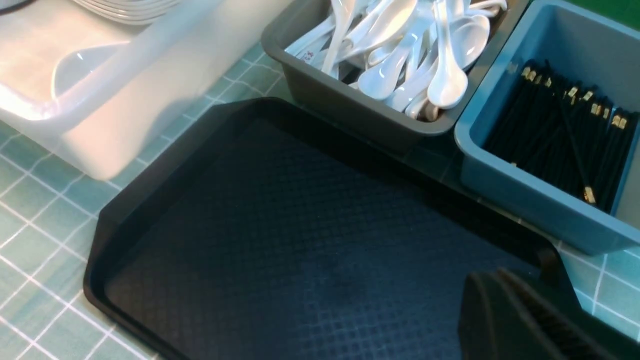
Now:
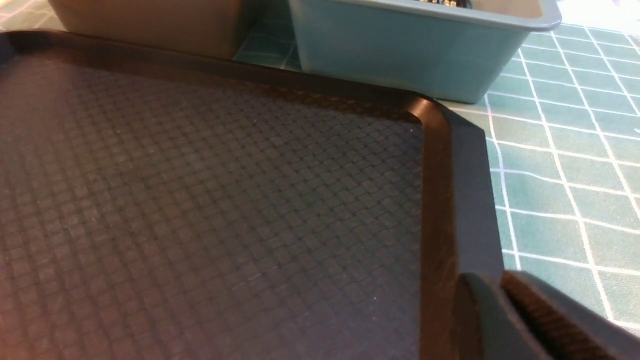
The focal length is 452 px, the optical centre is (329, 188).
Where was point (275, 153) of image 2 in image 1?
[419, 267]
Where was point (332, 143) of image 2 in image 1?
[463, 268]
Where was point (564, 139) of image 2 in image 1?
out of view
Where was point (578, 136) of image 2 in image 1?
out of view
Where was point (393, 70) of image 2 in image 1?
[533, 215]
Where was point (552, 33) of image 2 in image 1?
out of view
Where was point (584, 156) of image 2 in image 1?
out of view
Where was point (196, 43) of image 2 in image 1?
[384, 141]
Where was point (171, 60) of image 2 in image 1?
[362, 150]
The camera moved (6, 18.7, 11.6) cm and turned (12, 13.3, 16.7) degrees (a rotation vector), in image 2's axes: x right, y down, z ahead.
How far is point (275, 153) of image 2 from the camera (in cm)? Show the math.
Same point in image 1: (419, 267)
Lens distortion: small
Without the rotation = (419, 267) rotated by (-12, -13.3, -16.7) degrees = (349, 350)
Parallax in y = 350 - 153 = 197 px
Pixels from centre = 350 - 188 = 162 px
Depth = (focal length · move down - pixels from centre · move ahead) / parallax = (452 · 18.7 - 162 · 11.6) / 197 = (8452.4 - 1879.2) / 197 = 6573.2 / 197 = 33.4 cm
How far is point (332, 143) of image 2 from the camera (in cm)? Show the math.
Same point in image 1: (463, 268)
Lens distortion: small
Without the rotation = (463, 268) rotated by (-12, -13.3, -16.7) degrees = (390, 335)
Parallax in y = 335 - 143 = 192 px
Pixels from centre = 335 - 188 = 147 px
Depth = (focal length · move down - pixels from centre · move ahead) / parallax = (452 · 18.7 - 147 · 11.6) / 192 = (8452.4 - 1705.2) / 192 = 6747.2 / 192 = 35.1 cm
